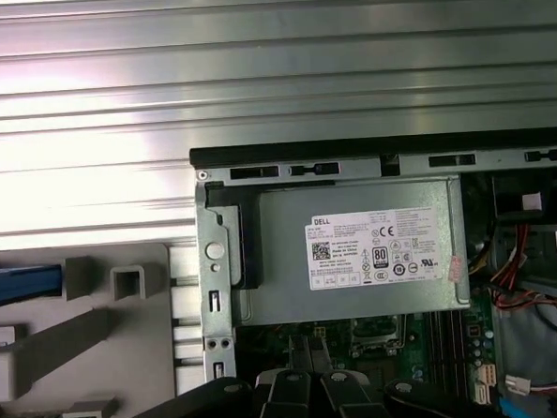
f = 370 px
Question: How far off is the power supply box at <284, 263> from whoever took this picture? Measure in inches. Round it.
Answer: 8 inches

Question: In terms of depth, which comes first from the camera: the grey fixture at <126, 357> or the disk at <22, 283>?
Answer: the disk

Question: In terms of distance to the camera, which is greater: the case at <359, 156> or the motherboard at <415, 357>?
Answer: the motherboard

Question: Estimate how far from the lens point <86, 399> is. Measure in inches. Round it.
Answer: 14 inches

Question: What is the distance between the camera and point <20, 401>? Measure in inches. Round it.
Answer: 14 inches

Question: How far would I have to move to get from the motherboard at <415, 357> to the grey fixture at <126, 357> in a straight line? Measure in inches. Round it.
Answer: 11 inches

